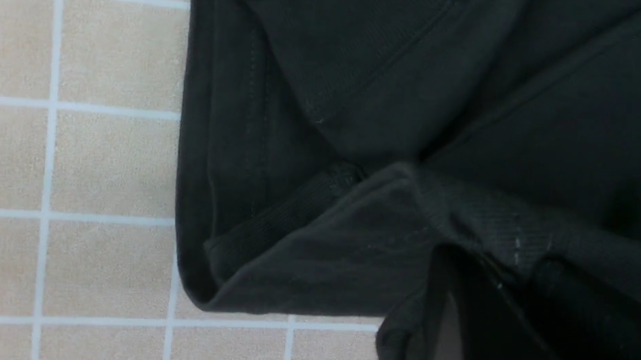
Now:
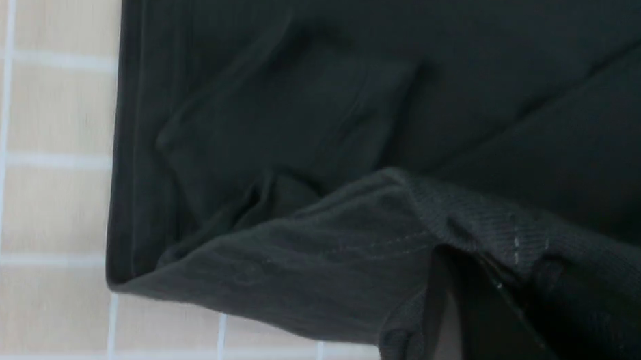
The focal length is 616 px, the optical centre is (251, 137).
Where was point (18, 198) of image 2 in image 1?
[78, 41]
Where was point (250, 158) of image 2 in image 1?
[350, 10]
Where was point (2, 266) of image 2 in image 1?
[59, 120]
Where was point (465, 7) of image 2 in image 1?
out of view
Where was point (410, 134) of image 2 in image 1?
out of view
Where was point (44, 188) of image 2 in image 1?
[108, 31]
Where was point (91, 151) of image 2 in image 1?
out of view
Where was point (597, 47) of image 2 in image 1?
out of view
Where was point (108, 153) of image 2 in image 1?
out of view
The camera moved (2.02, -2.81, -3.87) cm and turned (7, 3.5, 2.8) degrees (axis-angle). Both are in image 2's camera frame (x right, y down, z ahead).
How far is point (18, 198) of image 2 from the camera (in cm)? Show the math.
Same point in image 1: (78, 41)
Lens distortion: small
Without the rotation = (78, 41) rotated by (-7, -3.5, -2.8) degrees = (36, 125)
Parallax in y = 125 - 198 = -73 px
Pixels from centre = 125 - 137 = -12 px
Depth = (focal length · move down - pixels from centre · move ahead) / parallax = (616 · (-2.81) - (-12) · (-3.87)) / (-73) = (-1730.96 - 46.44) / (-73) = -1777.4 / (-73) = 24.3 cm
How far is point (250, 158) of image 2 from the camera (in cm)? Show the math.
Same point in image 1: (350, 10)
Lens distortion: small
Without the rotation = (350, 10) rotated by (-7, -3.5, -2.8) degrees = (306, 84)
Parallax in y = 84 - 158 = -74 px
Pixels from centre = 84 - 137 = -53 px
Depth = (focal length · move down - pixels from centre · move ahead) / parallax = (616 · (-2.81) - (-53) · (-3.87)) / (-74) = (-1730.96 - 205.11) / (-74) = -1936.07 / (-74) = 26.2 cm
